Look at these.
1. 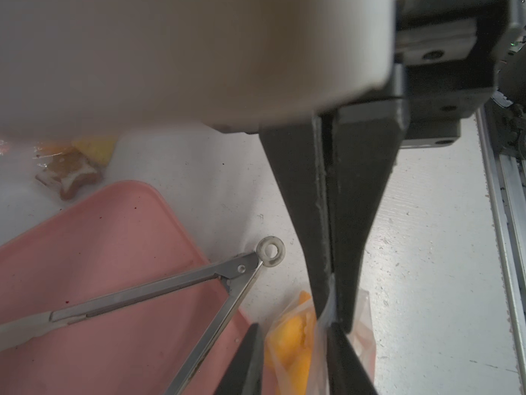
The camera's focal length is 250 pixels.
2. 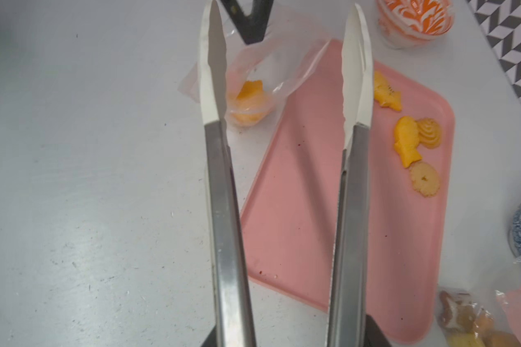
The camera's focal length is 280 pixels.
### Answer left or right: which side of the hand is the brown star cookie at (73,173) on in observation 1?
left

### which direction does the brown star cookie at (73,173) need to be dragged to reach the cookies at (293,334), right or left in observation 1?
right

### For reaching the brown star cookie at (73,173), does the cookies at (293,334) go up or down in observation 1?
up

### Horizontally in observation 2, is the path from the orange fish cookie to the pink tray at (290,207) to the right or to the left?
left

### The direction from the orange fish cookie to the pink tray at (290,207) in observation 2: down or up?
down

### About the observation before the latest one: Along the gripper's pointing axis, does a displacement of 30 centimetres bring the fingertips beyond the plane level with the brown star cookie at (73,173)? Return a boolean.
true

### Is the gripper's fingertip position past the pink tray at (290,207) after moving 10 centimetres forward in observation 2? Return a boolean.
false

